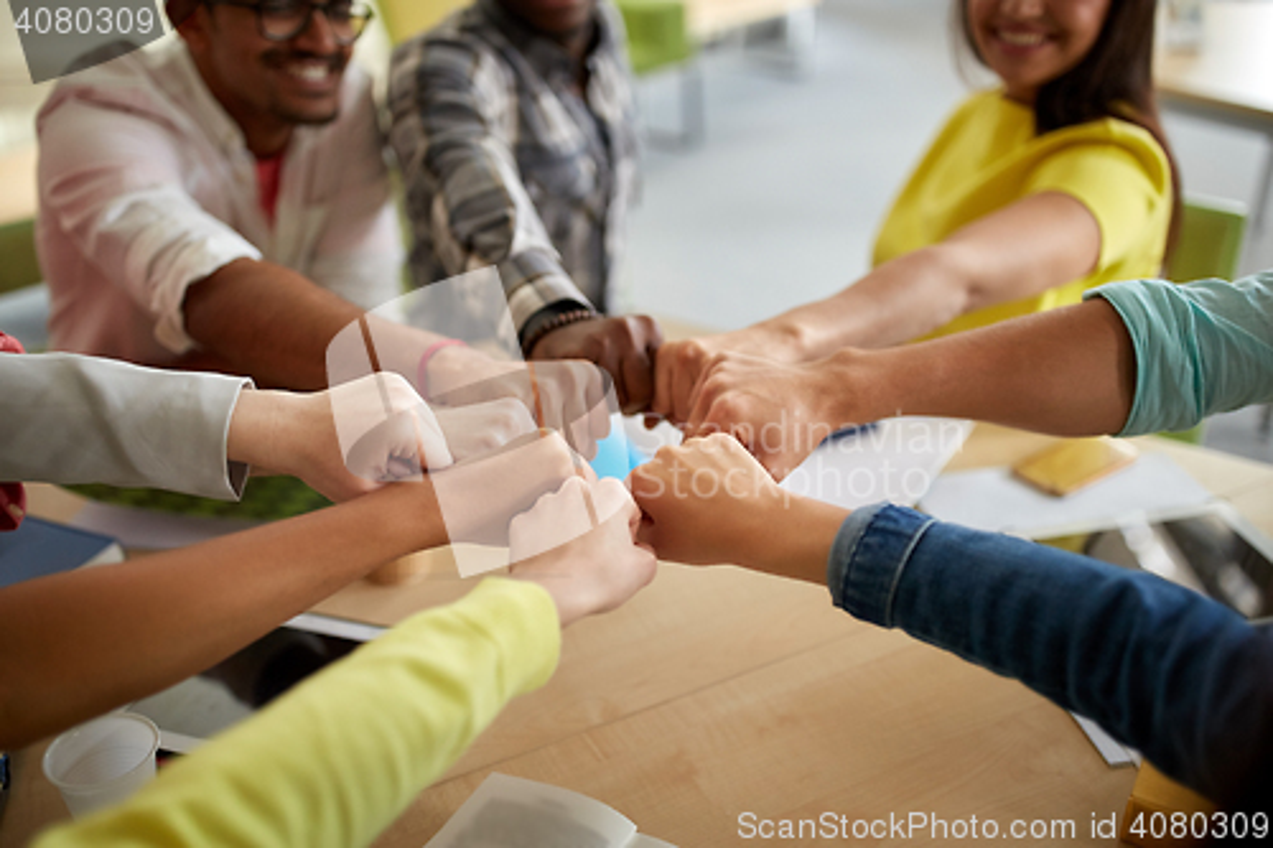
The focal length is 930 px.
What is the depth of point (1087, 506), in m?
0.937
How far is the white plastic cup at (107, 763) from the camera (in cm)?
67.3
